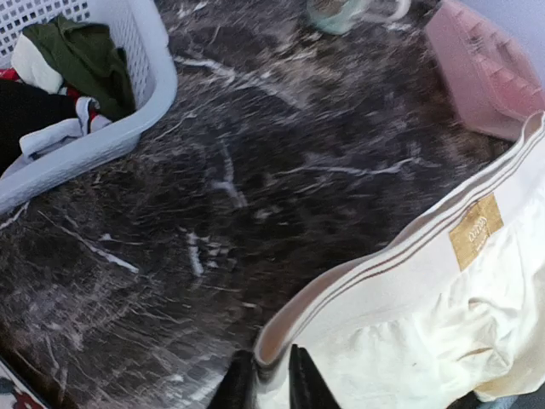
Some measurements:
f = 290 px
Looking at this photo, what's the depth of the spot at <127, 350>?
8.4 in
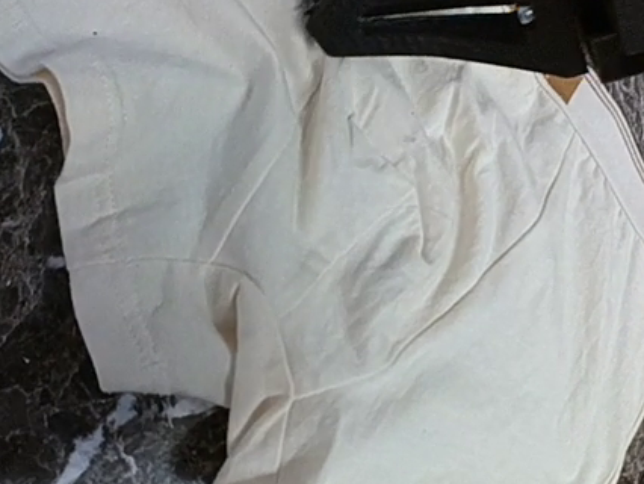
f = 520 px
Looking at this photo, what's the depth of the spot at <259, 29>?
6.0 in
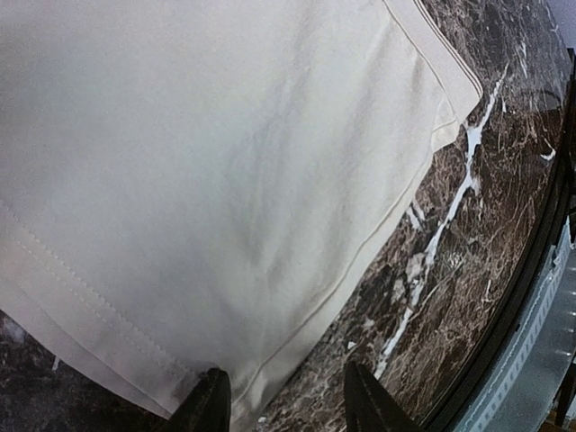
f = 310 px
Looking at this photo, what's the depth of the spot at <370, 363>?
4.8 in
